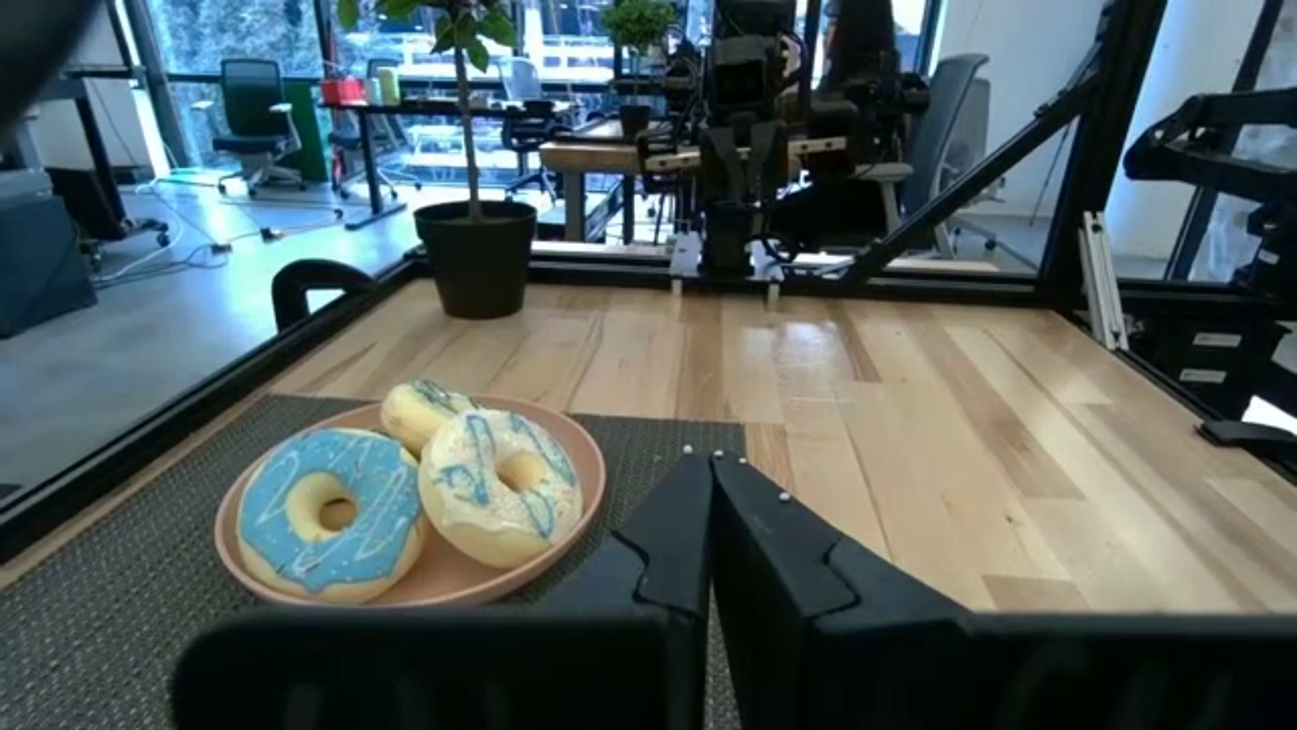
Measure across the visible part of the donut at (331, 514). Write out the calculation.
Actual span: about 7.9 cm
Opposite edges: (238, 516), (422, 516)
Span in the image = 422 - 238 = 184 px
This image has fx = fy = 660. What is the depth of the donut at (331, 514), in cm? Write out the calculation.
Depth = focal length * actual span / span in the image = 660 * 7.9 / 184 = 28.3 cm
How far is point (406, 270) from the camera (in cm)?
73.7
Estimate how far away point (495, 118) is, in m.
3.613
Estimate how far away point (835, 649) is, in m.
0.052
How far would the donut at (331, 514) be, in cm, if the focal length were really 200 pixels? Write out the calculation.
Depth = focal length * actual span / span in the image = 200 * 7.9 / 184 = 8.6 cm
